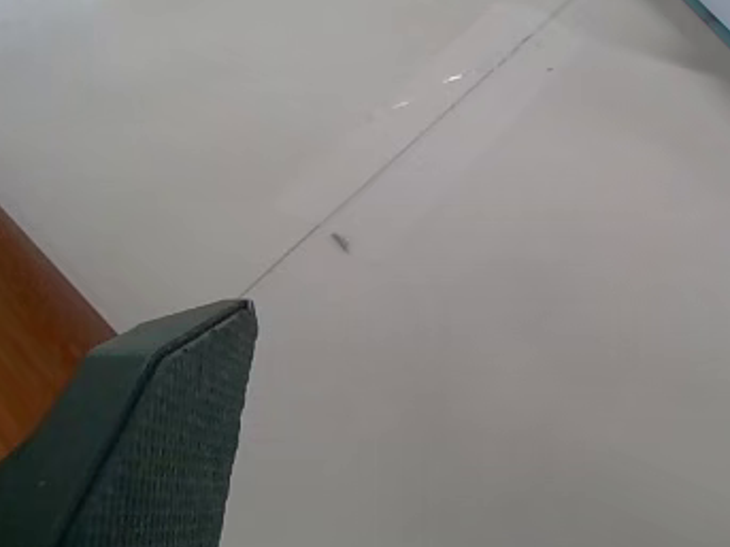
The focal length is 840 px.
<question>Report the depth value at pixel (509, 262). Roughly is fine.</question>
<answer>268 mm.</answer>
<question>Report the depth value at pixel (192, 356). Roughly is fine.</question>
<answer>83 mm.</answer>
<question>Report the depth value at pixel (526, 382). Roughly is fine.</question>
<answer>232 mm.</answer>
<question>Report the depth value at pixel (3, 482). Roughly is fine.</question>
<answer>65 mm.</answer>
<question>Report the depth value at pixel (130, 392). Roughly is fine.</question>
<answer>72 mm.</answer>
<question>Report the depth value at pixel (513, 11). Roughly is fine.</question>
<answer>379 mm.</answer>
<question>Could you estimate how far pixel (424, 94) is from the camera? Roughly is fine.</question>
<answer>341 mm.</answer>
